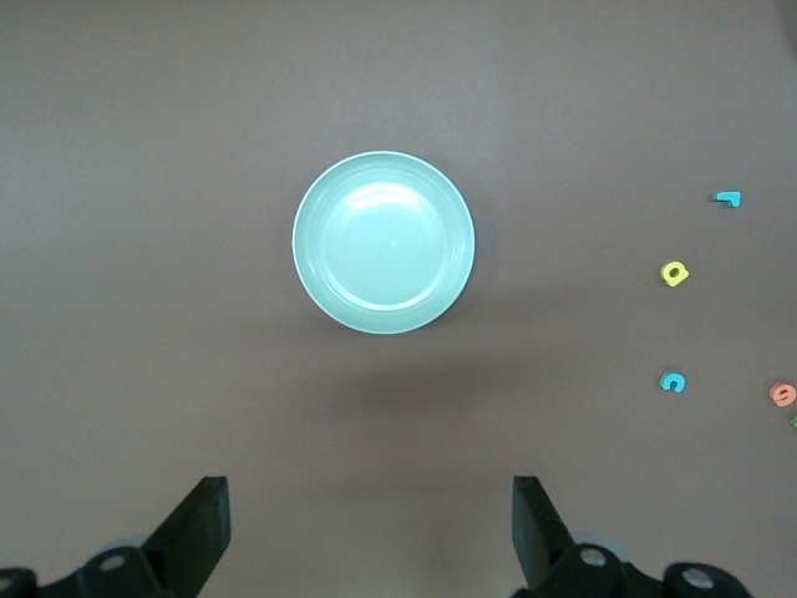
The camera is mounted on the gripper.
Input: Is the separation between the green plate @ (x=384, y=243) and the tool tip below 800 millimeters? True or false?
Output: true
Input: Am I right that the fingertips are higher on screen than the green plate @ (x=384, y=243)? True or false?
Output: false
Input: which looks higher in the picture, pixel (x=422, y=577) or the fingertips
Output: the fingertips
